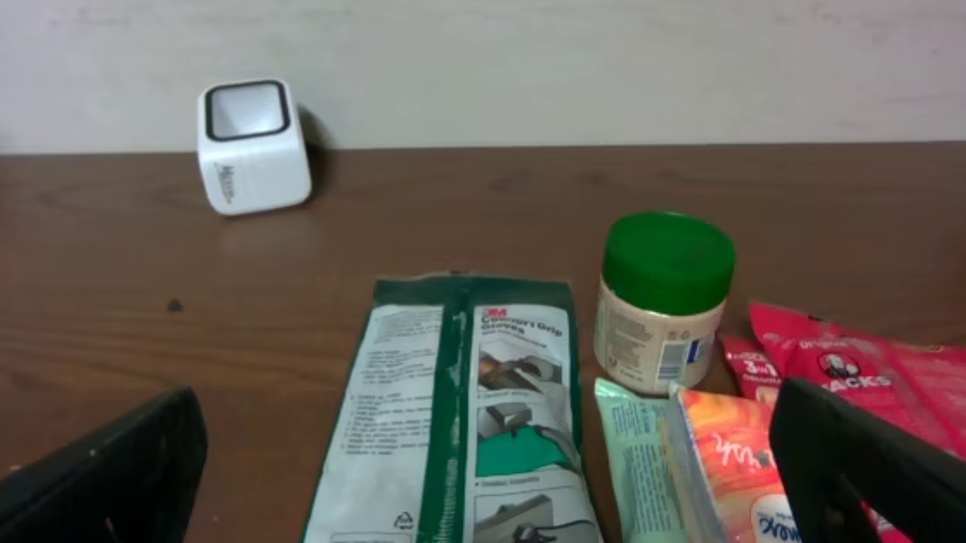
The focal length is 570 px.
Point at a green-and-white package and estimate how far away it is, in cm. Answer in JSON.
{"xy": [451, 467], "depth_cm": 26.1}
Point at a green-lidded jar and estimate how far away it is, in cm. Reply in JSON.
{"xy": [670, 254], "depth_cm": 28.8}
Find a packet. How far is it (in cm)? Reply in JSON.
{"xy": [921, 385], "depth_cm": 27.0}
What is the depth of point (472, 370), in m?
0.31
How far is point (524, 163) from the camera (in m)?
0.58
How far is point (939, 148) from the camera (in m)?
0.60
